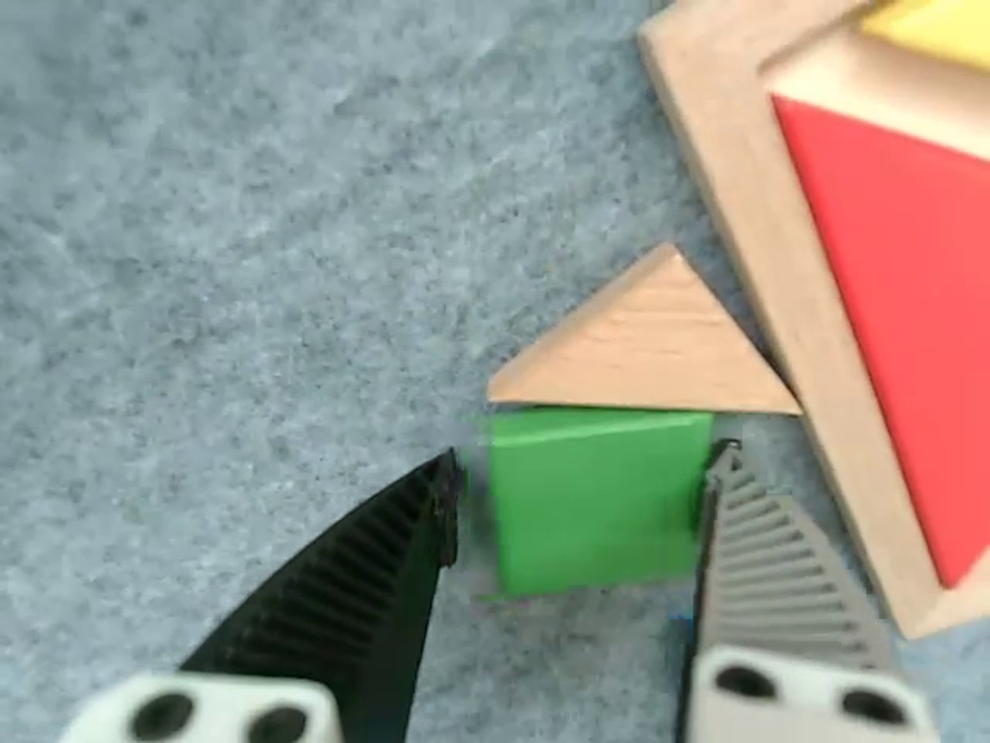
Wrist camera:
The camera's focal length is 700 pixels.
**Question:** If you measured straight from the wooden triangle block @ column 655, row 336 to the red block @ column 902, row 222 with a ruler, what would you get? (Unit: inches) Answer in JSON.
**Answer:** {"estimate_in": 1.4}

